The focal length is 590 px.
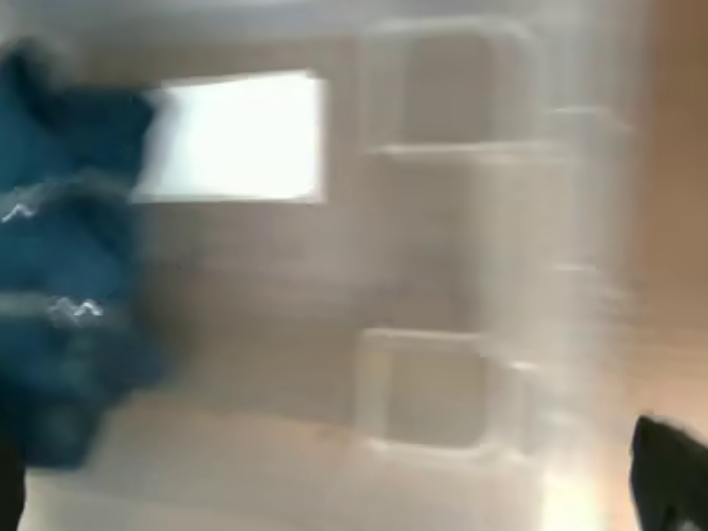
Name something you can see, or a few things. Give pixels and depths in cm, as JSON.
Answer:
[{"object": "teal garment", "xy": [53, 301], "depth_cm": 31.4}, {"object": "container", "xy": [578, 194], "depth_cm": 32.2}, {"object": "label", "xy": [243, 138], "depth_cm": 34.9}]

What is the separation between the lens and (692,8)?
30.5cm

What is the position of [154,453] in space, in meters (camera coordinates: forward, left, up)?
(0.384, 0.133, -0.126)

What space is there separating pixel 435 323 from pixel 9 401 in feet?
0.803

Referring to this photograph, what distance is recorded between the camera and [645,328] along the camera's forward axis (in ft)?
1.057

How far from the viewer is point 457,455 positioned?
347 millimetres

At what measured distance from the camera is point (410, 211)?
1.111 feet

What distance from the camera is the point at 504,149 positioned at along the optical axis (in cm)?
32.7

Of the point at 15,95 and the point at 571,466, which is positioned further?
the point at 571,466

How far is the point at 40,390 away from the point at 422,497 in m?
0.228

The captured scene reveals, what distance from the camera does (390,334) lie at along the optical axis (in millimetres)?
348

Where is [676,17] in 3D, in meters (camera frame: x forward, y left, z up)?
(0.307, -0.162, 0.126)

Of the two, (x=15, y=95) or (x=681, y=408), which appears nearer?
(x=15, y=95)

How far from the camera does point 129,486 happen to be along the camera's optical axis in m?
0.390

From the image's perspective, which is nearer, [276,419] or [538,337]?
[538,337]

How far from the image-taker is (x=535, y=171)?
325 millimetres

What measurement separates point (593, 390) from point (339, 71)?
22.4 cm

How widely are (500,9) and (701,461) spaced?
0.290m
